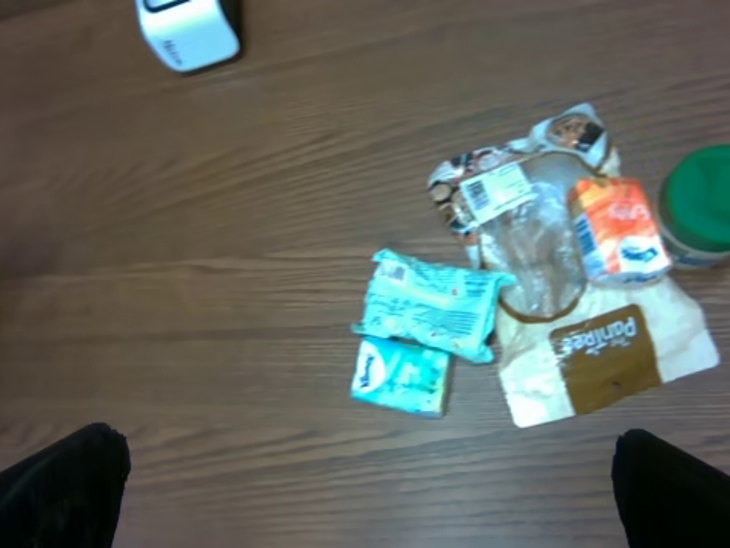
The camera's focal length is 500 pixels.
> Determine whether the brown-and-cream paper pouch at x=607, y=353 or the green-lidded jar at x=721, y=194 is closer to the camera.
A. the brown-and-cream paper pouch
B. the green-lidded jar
B
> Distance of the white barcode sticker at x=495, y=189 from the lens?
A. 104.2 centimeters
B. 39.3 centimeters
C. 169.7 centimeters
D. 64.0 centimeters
B
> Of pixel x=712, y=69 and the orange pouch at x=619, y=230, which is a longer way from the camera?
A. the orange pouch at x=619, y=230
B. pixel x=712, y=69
B
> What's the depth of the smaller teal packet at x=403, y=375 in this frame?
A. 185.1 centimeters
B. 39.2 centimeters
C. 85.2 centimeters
B
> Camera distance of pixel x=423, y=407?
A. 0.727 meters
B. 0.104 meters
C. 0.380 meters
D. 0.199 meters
C
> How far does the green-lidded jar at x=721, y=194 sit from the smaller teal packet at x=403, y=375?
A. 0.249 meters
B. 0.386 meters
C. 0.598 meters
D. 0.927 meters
A
